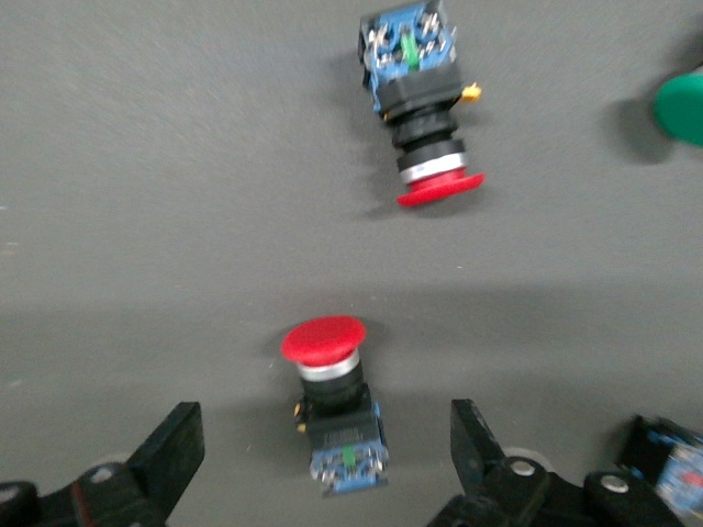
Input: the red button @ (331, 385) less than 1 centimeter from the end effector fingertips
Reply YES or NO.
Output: NO
